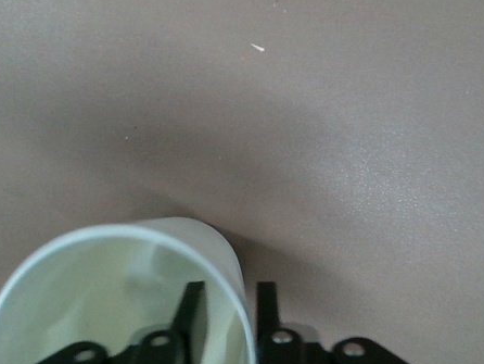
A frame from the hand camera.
Depth aside, aligning with the cup needs a move of 2.0 in to the left and 0.2 in up.
Only counting the approach direction, the cup is forward of the fingertip plane by 0.3 in.
